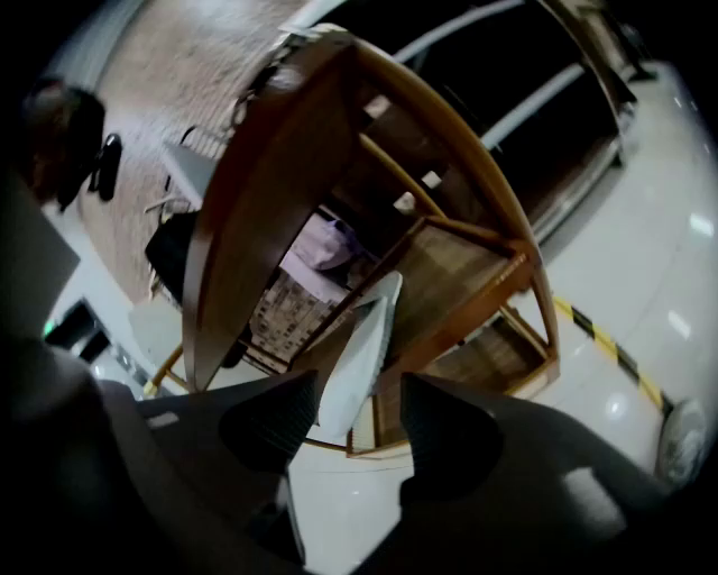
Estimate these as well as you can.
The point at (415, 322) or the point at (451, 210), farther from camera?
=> The point at (451, 210).
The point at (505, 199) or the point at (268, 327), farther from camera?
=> The point at (268, 327).
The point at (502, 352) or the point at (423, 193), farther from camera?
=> The point at (502, 352).
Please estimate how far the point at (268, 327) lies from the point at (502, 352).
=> Around 143cm.
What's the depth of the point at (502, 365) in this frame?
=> Around 39cm.
